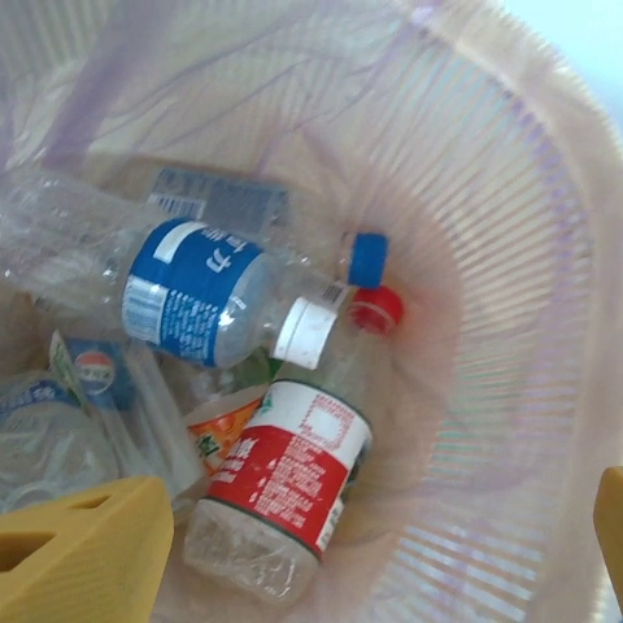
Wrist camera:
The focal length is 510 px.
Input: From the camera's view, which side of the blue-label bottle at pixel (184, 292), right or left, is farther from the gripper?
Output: left
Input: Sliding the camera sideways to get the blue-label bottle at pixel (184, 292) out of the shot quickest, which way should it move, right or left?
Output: right
